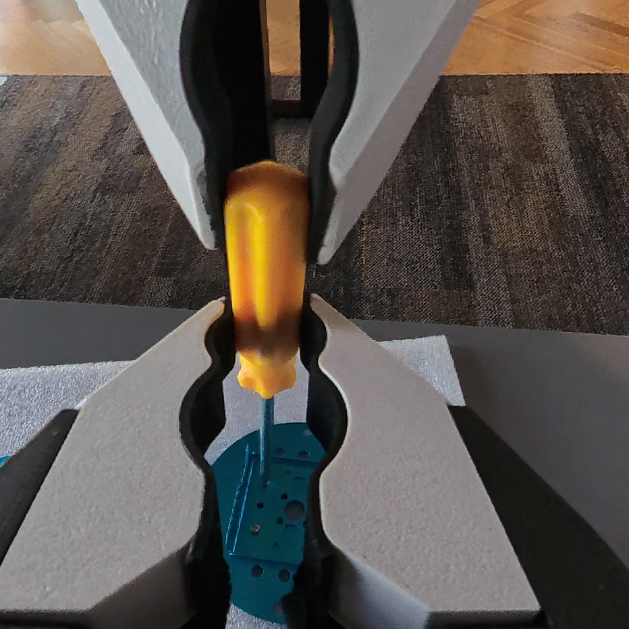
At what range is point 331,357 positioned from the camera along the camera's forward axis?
0.355 ft

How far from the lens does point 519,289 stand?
1.266 meters

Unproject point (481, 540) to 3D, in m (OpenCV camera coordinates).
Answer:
(0.022, 0.030, 0.072)

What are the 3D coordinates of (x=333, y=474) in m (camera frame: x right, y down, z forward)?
(0.002, 0.024, 0.081)

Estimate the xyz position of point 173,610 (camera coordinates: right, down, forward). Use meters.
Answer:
(-0.019, 0.039, 0.068)

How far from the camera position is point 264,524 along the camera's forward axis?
202 millimetres

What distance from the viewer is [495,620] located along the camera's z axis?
0.063m

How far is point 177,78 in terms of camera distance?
0.085m

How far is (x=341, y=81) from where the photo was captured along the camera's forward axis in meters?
0.091

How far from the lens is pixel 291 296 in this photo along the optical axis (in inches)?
4.86

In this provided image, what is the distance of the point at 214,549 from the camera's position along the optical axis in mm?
75

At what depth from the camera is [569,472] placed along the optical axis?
224 millimetres
